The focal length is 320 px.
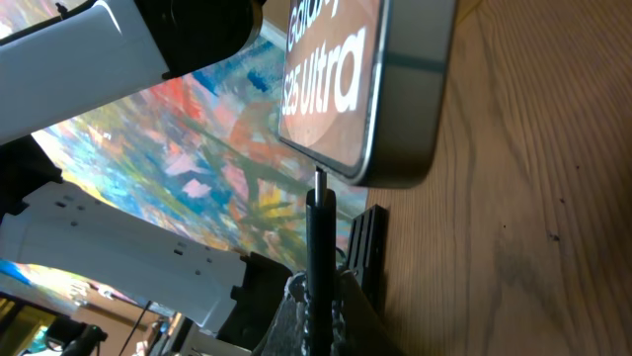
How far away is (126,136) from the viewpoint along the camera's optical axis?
3.760ft

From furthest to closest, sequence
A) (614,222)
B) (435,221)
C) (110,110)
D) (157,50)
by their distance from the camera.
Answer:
(110,110)
(435,221)
(614,222)
(157,50)

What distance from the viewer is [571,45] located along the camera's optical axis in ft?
1.077

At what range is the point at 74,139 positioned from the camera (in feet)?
4.114

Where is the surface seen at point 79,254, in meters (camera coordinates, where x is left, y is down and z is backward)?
(0.194, 0.065, -0.264)

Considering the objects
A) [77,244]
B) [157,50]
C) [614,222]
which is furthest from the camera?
[77,244]

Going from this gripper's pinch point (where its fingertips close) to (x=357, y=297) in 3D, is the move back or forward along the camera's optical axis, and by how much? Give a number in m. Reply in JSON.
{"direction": "back", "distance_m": 0.021}

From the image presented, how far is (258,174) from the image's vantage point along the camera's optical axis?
1.124 meters

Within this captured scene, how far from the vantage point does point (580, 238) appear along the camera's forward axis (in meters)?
0.230

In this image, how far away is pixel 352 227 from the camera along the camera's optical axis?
20.11 inches

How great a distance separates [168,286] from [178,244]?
4.0 cm

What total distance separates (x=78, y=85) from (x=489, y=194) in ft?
1.193

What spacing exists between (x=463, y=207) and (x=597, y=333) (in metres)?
0.166

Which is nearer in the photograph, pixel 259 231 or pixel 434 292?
pixel 434 292

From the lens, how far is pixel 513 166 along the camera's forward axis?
31.8 cm

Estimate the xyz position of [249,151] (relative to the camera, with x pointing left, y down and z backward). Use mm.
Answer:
(206, -79, -1045)

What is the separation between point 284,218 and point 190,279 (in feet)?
3.270

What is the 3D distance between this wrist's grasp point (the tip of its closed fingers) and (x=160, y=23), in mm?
178

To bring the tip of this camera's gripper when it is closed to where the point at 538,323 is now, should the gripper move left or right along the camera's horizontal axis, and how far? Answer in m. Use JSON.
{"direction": "right", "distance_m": 0.161}

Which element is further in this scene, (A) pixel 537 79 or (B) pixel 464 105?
(B) pixel 464 105

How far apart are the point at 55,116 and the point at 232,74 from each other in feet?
2.130

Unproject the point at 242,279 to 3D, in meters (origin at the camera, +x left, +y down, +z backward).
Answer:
(0.071, 0.103, -0.321)

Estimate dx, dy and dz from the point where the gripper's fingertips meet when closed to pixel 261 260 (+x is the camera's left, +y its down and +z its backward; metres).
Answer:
(0.055, 0.055, -0.247)

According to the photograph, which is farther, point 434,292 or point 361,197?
point 361,197

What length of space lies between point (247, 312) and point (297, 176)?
785 mm

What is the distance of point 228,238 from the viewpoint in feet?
4.980

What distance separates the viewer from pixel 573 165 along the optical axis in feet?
0.859
